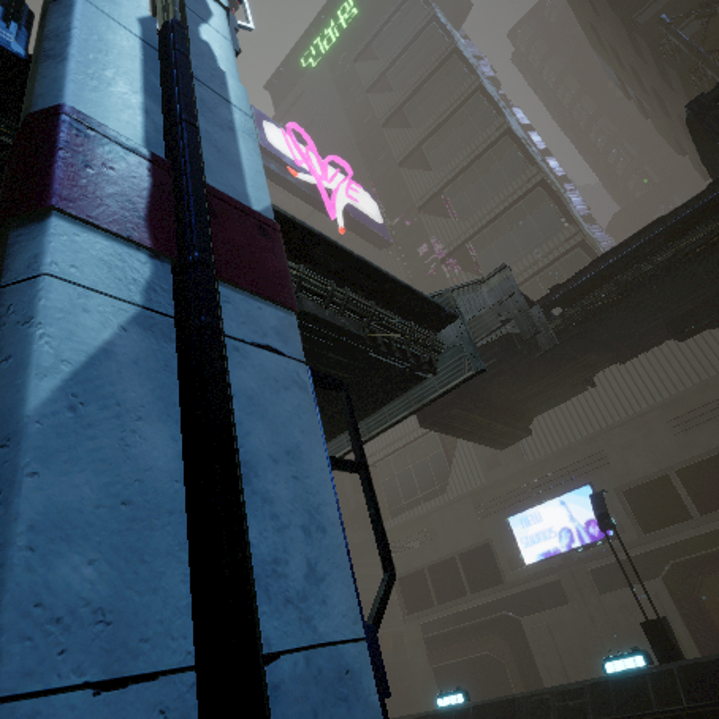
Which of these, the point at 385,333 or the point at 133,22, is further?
the point at 385,333

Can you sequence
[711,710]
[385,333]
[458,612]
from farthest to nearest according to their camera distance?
1. [458,612]
2. [711,710]
3. [385,333]

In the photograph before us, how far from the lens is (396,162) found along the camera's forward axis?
4632 centimetres

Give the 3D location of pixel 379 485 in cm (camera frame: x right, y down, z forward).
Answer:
(160, 1049, 4164)

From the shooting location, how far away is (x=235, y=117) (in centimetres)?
551

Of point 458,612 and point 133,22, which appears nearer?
point 133,22

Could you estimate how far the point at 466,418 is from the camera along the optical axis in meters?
18.4

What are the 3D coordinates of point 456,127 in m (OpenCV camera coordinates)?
(8.02, -19.15, 43.16)

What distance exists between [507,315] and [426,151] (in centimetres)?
3394

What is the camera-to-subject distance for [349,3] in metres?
59.4

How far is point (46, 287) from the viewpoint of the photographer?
268 cm

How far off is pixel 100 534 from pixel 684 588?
28.9m

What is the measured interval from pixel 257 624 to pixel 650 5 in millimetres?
38449

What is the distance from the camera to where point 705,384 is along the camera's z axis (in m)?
25.2

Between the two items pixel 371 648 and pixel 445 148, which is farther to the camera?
pixel 445 148

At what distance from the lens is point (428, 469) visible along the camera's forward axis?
35.9 m

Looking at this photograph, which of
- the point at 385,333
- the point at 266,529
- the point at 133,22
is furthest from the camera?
the point at 385,333

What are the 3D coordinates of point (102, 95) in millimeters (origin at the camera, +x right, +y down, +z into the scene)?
(-2012, -2050, 3980)

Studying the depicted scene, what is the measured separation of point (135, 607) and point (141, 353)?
4.52 feet

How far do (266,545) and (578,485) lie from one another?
29.0 metres

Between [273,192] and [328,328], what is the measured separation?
217 feet

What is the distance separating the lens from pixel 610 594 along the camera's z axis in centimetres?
2572

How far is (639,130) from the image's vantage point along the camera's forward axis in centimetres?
7773
